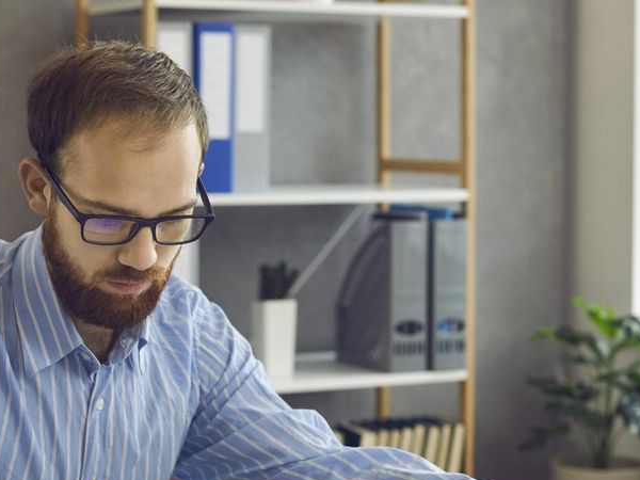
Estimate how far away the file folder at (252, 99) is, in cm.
288.5
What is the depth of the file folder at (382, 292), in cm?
308.0
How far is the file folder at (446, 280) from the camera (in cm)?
310.4
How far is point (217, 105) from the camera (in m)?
2.828
